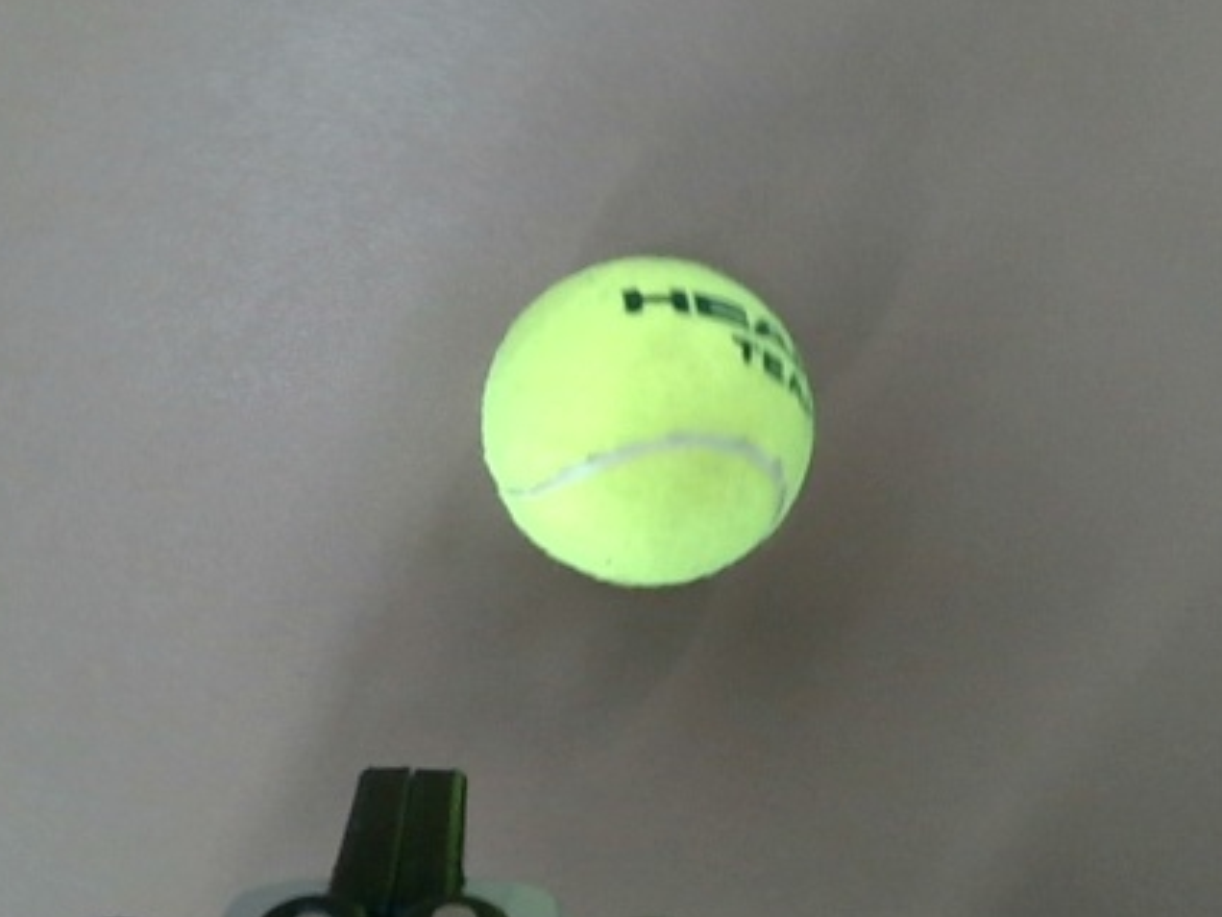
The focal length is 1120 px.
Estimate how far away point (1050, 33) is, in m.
0.247
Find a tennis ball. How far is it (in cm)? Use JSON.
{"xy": [647, 396], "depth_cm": 20.9}
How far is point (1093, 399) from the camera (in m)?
0.256
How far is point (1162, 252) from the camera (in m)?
0.252
